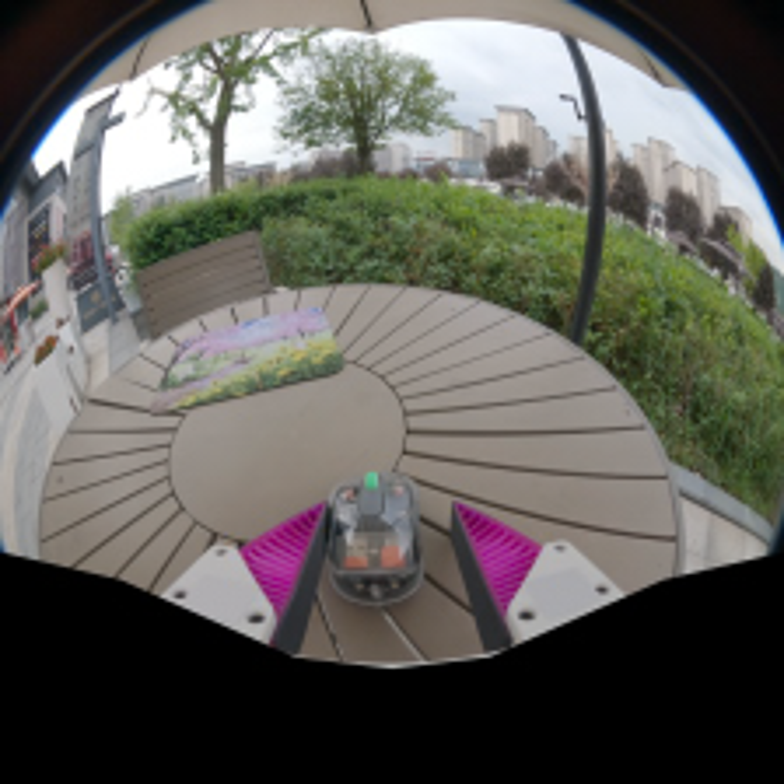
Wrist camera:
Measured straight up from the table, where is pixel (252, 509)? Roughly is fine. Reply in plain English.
It's 0 in up.
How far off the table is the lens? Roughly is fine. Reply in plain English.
It's 8 in up.
